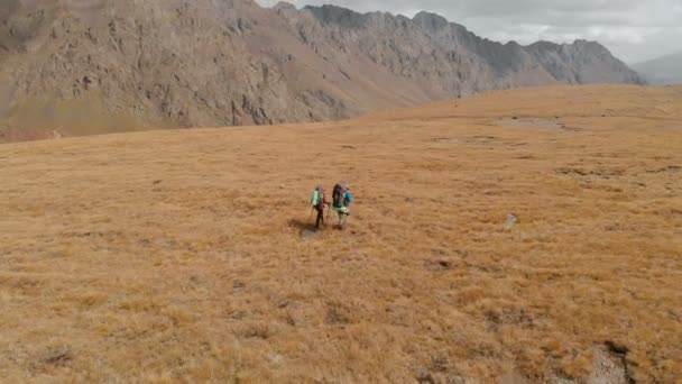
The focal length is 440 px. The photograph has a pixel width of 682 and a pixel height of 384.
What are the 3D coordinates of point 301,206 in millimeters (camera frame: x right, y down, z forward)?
(-2638, 929, 29281)

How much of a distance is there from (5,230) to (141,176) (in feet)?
42.9

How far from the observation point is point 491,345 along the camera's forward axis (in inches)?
571

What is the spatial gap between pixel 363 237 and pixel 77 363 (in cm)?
1380

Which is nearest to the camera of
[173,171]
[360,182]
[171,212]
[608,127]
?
[171,212]

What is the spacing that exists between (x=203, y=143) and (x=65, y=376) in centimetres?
4799

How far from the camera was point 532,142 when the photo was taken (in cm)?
5116

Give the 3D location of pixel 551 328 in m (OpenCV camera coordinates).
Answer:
(7.14, 4.62, 15.00)

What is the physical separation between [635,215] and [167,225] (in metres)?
26.9

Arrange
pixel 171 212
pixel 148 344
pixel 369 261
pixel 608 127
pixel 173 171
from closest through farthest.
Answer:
pixel 148 344 → pixel 369 261 → pixel 171 212 → pixel 173 171 → pixel 608 127

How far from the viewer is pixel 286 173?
39125 mm

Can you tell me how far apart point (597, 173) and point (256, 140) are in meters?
41.5

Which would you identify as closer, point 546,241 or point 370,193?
point 546,241

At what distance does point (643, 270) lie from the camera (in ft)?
60.1

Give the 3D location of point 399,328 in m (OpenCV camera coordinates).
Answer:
(2.06, 4.78, 15.49)

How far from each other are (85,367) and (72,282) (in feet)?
22.4

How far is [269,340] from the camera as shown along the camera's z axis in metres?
15.1

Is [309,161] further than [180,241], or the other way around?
[309,161]

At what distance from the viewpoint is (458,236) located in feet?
75.7

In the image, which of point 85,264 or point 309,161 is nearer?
point 85,264

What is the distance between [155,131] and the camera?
7519 cm

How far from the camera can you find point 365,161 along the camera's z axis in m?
43.8

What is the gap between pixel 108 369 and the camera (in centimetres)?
1384
